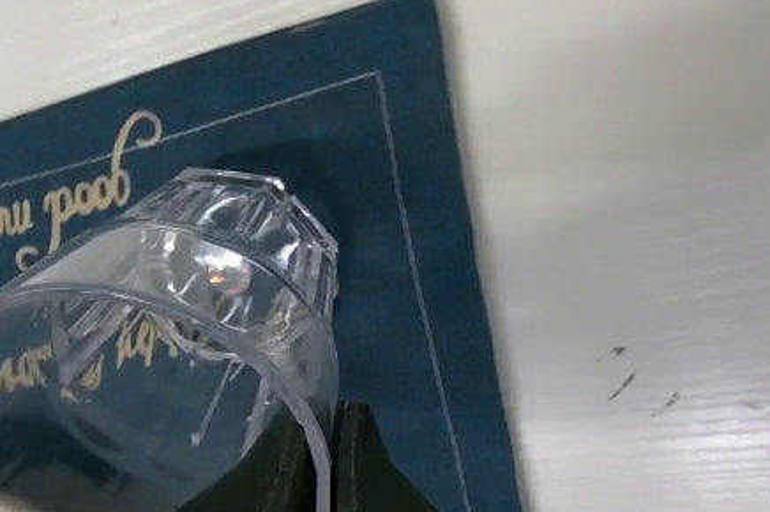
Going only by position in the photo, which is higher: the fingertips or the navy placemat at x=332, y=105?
The navy placemat at x=332, y=105
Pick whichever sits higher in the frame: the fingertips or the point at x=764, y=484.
The fingertips
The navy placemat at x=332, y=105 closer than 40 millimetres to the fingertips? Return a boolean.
False
